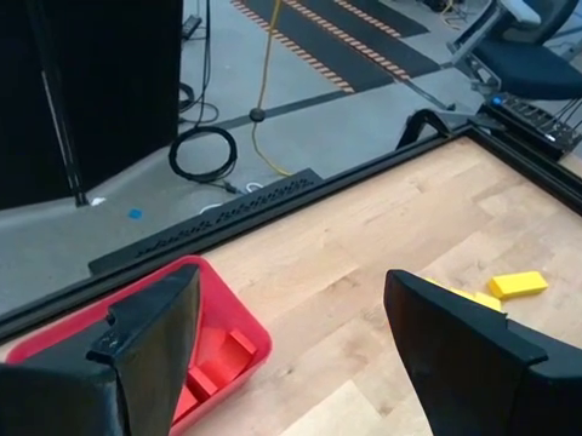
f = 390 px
Estimate how far from the lens the spot at pixel (232, 79) is.
roughly 7.6 ft
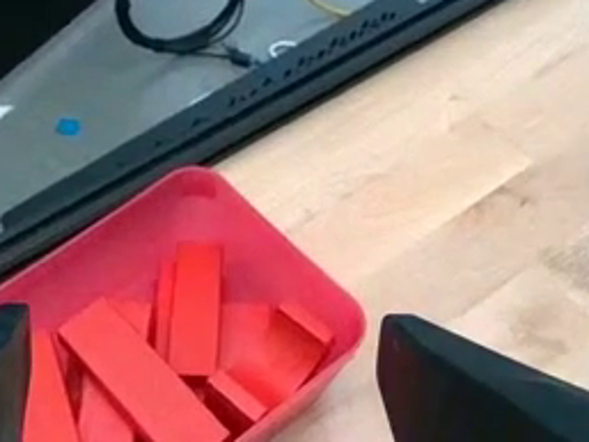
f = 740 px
Estimate how far from the lens the spot at pixel (195, 14) is.
roughly 5.7 ft
